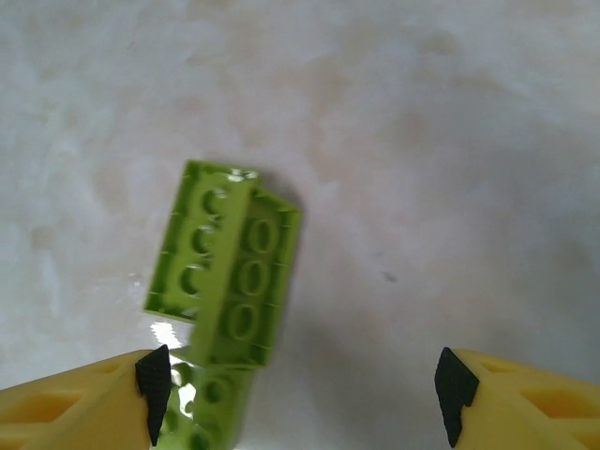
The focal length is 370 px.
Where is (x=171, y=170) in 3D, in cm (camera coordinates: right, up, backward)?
(-5.9, 2.7, -16.7)

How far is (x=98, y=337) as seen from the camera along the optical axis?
153 mm

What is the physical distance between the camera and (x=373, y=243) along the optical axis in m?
0.150

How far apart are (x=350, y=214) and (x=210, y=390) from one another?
0.085 m

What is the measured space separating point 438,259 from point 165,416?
11.6cm

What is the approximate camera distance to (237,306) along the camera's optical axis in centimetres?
12.9

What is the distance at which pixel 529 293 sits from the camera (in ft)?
0.458

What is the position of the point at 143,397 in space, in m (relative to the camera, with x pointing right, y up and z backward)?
(-0.035, -0.037, -0.081)

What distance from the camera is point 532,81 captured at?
160mm

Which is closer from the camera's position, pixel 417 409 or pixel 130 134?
pixel 417 409

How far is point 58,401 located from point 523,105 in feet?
0.620

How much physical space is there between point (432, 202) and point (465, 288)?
36 mm

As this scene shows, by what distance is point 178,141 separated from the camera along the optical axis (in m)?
0.171

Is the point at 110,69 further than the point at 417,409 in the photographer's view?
Yes

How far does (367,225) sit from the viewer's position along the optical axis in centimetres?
15.2

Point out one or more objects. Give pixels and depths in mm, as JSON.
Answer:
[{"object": "table", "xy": [422, 141], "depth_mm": 159}]

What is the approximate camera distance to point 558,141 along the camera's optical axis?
0.501ft

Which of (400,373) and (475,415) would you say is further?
(400,373)
